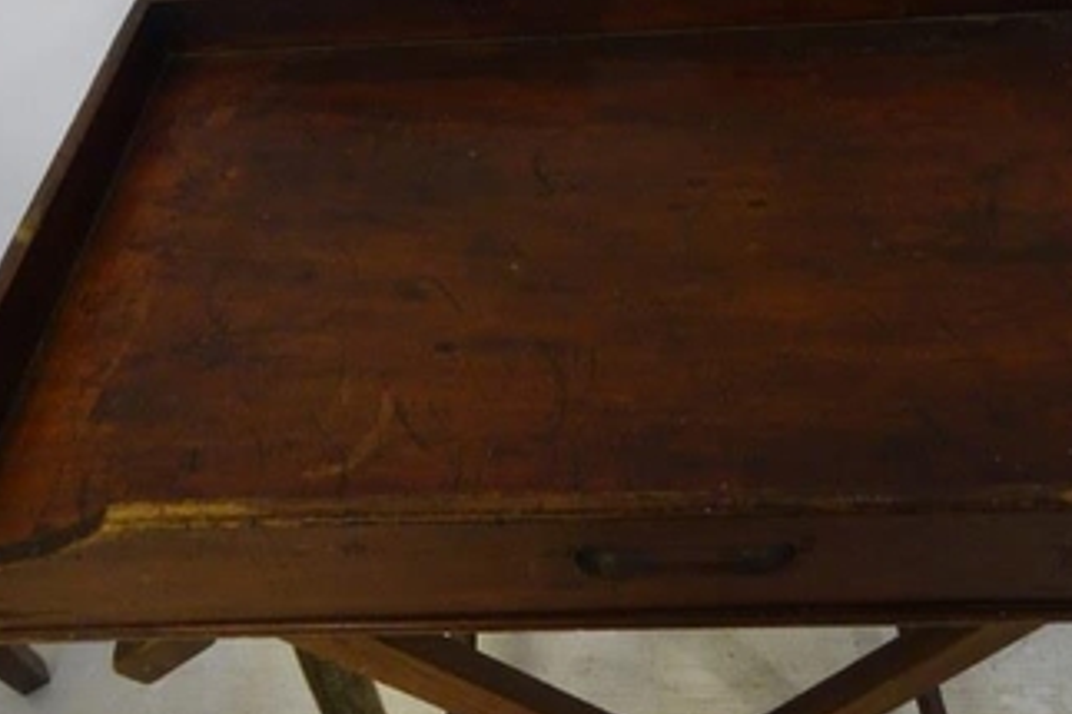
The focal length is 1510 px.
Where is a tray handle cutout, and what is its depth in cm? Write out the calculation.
Position in the image: (685, 562)
Edge pixels: (575, 562), (794, 556)
Apparent size = √((794 − 575)² + (562 − 556)²) = 219 px
Real size ≈ 11.1 cm
Distance from the camera = focal length × real size ÷ apparent size = 1510 × 11.1 ÷ 219 = 76.5 cm
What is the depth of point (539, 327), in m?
0.906
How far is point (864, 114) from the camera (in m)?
1.020
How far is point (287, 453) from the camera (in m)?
0.852
